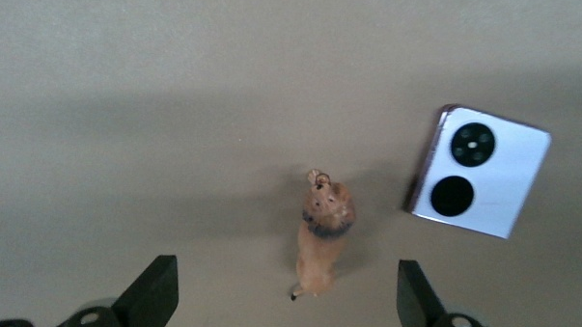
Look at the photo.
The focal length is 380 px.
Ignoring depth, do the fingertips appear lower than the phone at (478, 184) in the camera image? yes
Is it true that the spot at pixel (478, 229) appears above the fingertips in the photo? yes
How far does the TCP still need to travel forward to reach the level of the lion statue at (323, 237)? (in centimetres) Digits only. 6.0
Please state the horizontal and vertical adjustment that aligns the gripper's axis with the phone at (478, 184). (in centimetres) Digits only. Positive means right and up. [12.8, 2.2]
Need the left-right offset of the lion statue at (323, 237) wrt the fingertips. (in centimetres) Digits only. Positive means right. 1.7
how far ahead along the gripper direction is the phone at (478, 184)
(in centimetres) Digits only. 10.2
